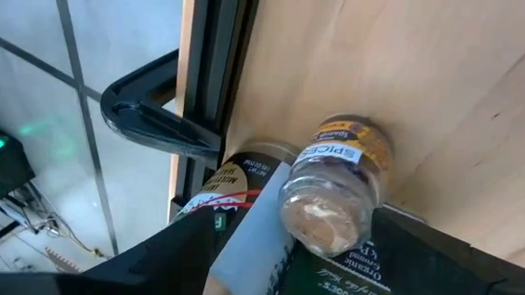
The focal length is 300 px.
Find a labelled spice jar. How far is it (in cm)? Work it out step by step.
Pixel: (334, 189)
Edge pixels: (294, 163), (379, 205)
Size in the image = √((379 - 294)² + (205 - 163)²) = 95 px
True size ≈ 3.8 cm
Depth = focal length · true size / size in the image = 300 · 3.8 / 95 = 12.0 cm
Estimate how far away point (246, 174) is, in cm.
15.3
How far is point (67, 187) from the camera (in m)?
2.572
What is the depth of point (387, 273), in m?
0.094
